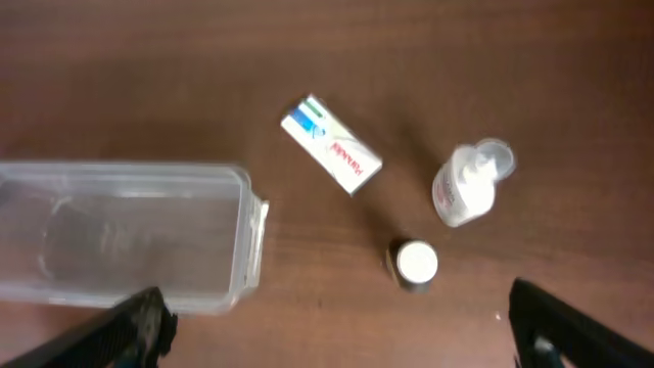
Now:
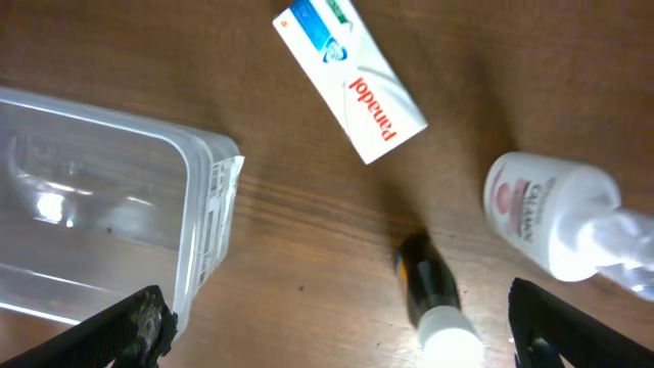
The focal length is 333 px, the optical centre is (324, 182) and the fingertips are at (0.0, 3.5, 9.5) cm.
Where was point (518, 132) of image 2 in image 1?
[440, 159]
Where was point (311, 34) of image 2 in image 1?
[303, 125]
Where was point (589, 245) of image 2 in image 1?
[481, 166]
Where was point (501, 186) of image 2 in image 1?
[437, 187]
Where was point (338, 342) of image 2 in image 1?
[358, 351]
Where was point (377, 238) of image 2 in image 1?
[369, 251]
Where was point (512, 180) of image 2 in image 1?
[439, 178]
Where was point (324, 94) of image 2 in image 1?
[316, 156]
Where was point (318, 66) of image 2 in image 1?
[310, 141]
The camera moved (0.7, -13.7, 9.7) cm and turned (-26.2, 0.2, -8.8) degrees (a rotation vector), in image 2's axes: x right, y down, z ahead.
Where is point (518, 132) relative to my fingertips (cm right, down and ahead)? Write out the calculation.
Match in image 1: (440, 159)
Lens distortion: small
Corrected for the turn = (440, 159) rotated by (26.2, -0.2, 8.8) degrees = (470, 12)
Parallax in y = 12 - 132 = -120 px
Pixels from centre = 12 - 182 = -170 px
Depth = (focal length × move down - pixels from centre × move ahead) / parallax = (333 × (-13.7) - (-170) × 9.7) / (-120) = (-4562.1 - (-1649)) / (-120) = -2913.1 / (-120) = 24.3 cm
Right of the camera ≈ 14.4 cm
Down from the camera ≈ -3.7 cm
From the fingertips = (right, down, depth) - fingertips = (14.4, -3.7, 24.3) - (0.0, 3.5, 9.5) = (14.4, -7.2, 14.8) cm
Would the fingertips close on that exact spot? no
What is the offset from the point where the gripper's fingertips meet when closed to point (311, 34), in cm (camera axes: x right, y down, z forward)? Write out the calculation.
Match in image 1: (303, 125)
Lens distortion: small
Corrected for the turn = (303, 125) rotated by (26.2, -0.2, 8.8) degrees = (322, -62)
Parallax in y = -62 - 34 = -96 px
Pixels from centre = -62 - 182 = -244 px
Depth = (focal length × move down - pixels from centre × move ahead) / parallax = (333 × (-13.7) - (-244) × 9.7) / (-96) = (-4562.1 - (-2366.8)) / (-96) = -2195.3 / (-96) = 22.9 cm
Right of the camera = (x - centre x) × depth / focal length = (311 - 324) × 22.9 / 333 = -0.9 cm
Down from the camera = (y - centre y) × depth / focal length = (34 - 182) × 22.9 / 333 = -10.2 cm
From the fingertips = (right, down, depth) - fingertips = (-0.9, -10.2, 22.9) - (0.0, 3.5, 9.5) = (-0.9, -13.7, 13.4) cm
Would the fingertips close on that exact spot? no
